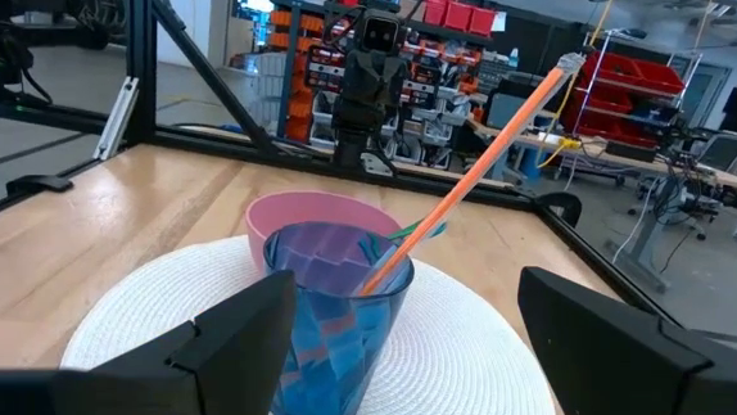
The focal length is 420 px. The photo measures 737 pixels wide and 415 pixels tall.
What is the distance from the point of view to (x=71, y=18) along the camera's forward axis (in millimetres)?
751

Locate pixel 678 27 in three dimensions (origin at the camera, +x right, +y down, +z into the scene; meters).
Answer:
(3.488, -2.023, 4.672)

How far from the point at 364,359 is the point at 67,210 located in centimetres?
40.6

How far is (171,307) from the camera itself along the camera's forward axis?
340 millimetres

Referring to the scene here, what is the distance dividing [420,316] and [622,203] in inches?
187.46

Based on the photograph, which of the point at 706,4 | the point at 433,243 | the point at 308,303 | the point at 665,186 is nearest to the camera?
the point at 308,303

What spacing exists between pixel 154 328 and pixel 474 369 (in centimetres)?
25.9

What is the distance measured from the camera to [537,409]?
0.317m

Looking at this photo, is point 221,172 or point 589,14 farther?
point 589,14

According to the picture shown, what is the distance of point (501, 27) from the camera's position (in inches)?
170.45

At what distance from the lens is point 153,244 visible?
426mm

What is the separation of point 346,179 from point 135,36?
404 millimetres

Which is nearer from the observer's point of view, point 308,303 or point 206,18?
point 308,303

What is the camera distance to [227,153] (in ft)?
2.387

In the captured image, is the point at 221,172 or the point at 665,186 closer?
the point at 221,172

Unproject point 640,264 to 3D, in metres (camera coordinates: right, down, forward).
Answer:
(1.848, 0.385, 2.810)

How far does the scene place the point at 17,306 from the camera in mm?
310

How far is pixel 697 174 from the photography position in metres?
2.370

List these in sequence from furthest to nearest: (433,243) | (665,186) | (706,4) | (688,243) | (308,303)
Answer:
(706,4) > (688,243) > (665,186) > (433,243) > (308,303)

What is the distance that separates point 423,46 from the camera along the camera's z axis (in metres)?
2.183

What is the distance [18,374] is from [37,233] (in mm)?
474

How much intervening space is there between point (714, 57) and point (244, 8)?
17.451ft

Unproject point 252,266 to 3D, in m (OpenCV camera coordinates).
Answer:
(-0.119, 0.061, 0.423)
